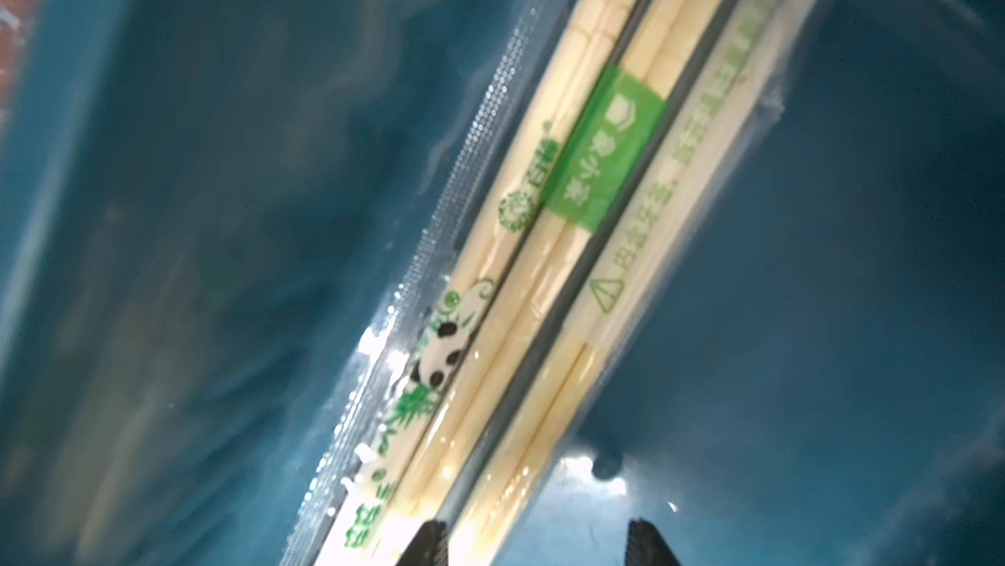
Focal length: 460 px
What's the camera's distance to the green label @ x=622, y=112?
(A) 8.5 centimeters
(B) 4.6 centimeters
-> (A)
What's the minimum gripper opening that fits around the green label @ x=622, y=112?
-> 1.3 centimeters
